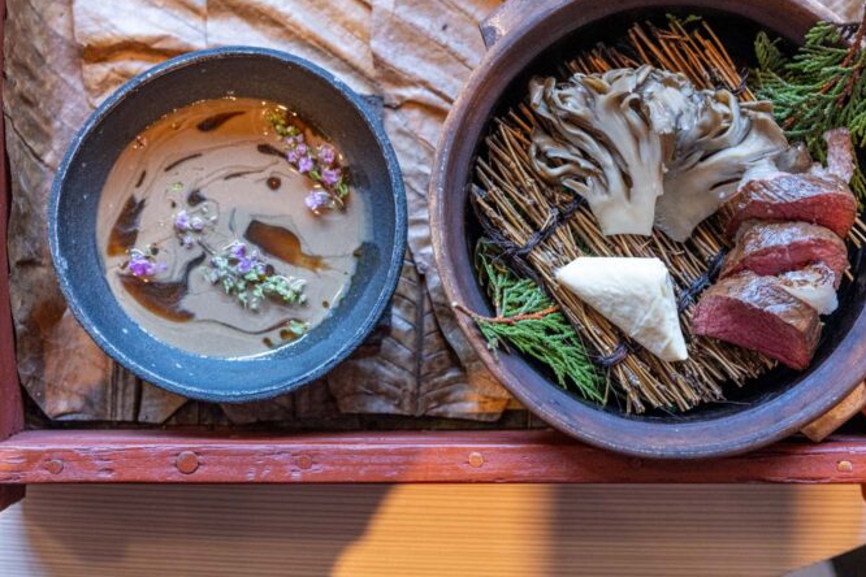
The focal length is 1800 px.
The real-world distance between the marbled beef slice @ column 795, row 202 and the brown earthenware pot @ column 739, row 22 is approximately 2.9 inches.
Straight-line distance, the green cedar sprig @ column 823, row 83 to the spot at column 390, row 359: 7.7 inches.
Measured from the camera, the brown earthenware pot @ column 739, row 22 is 26.5 inches away.
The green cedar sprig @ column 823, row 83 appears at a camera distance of 25.6 inches.
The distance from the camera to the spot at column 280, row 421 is 27.4 inches.
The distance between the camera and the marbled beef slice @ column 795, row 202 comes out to 25.2 inches.
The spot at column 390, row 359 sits 27.6 inches from the camera.
